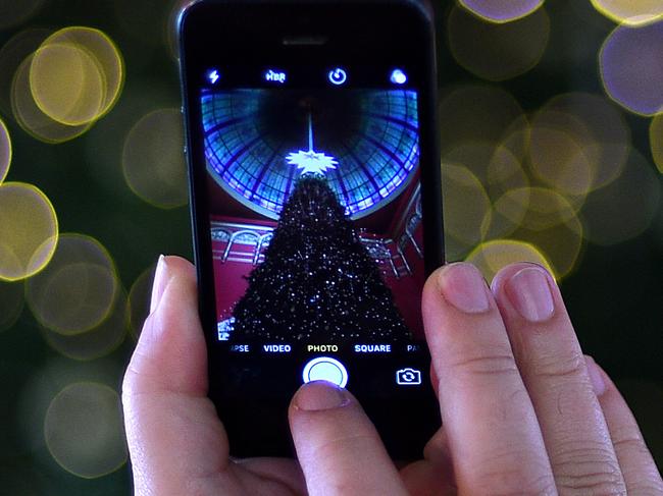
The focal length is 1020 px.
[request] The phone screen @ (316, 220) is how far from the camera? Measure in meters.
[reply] The distance from the camera to the phone screen @ (316, 220) is 0.243 m.
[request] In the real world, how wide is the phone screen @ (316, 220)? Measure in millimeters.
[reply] The phone screen @ (316, 220) is approximately 50 mm in width.
